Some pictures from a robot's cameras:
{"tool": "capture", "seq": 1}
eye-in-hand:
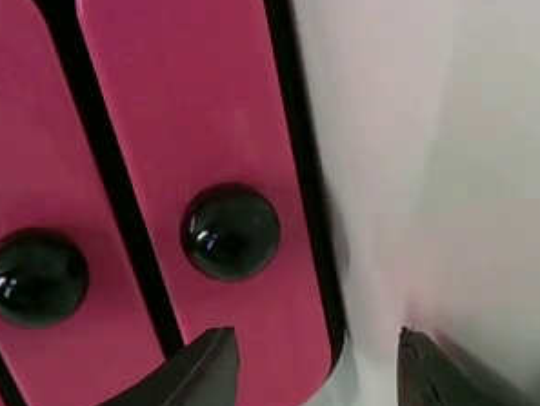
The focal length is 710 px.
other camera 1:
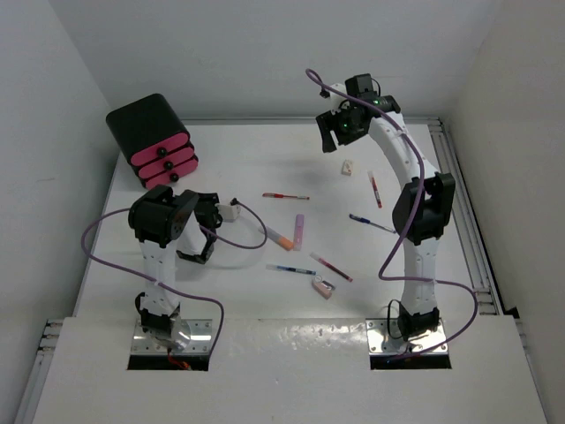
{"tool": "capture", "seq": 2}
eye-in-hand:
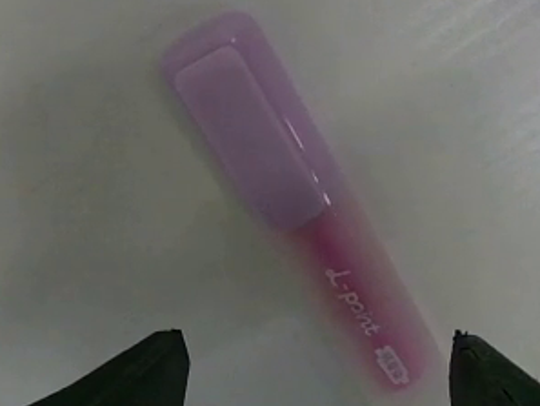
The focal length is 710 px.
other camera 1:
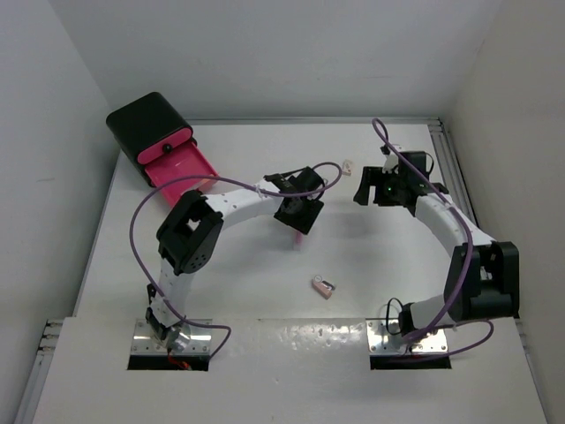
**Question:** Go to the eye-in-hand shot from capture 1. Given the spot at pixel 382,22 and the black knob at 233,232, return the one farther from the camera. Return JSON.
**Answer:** {"value": "black knob at 233,232"}

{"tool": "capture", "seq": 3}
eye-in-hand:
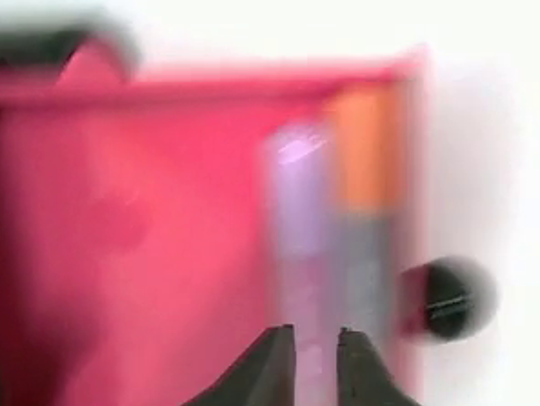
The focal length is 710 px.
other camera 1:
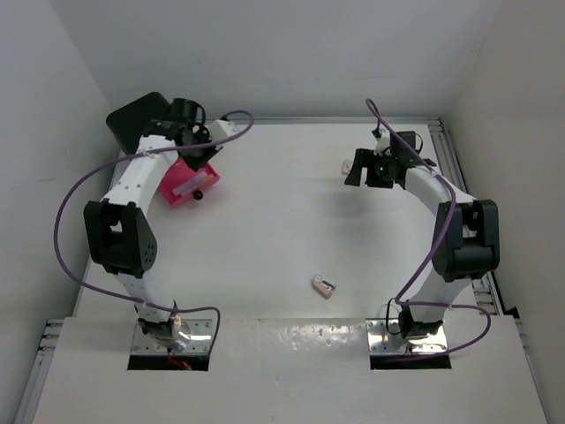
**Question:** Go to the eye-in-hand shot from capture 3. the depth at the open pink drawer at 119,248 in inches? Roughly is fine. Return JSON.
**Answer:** {"value_in": 11}

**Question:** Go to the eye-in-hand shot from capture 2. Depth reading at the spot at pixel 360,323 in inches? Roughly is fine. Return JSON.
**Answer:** {"value_in": 7}

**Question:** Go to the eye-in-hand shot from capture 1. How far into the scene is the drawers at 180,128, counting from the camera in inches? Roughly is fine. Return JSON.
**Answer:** {"value_in": 9}

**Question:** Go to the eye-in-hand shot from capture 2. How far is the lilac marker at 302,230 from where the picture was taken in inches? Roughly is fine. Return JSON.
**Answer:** {"value_in": 6}

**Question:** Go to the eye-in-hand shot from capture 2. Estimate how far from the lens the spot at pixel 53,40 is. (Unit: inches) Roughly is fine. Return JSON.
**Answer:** {"value_in": 6}

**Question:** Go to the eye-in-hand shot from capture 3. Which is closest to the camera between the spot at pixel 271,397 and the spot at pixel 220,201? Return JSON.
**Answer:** {"value": "spot at pixel 271,397"}

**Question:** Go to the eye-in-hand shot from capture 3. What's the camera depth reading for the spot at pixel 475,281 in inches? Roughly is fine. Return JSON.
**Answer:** {"value_in": 12}

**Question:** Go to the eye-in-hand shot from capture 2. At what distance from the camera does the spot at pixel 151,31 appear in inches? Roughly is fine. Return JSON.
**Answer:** {"value_in": 6}

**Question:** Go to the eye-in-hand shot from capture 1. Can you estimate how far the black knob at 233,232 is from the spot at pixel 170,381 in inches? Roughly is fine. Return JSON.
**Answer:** {"value_in": 4}

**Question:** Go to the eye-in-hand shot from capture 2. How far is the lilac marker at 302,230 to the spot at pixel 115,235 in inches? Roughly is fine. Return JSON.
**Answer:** {"value_in": 2}

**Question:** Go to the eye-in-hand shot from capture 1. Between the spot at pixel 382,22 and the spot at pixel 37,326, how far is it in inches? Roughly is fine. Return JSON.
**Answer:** {"value_in": 6}

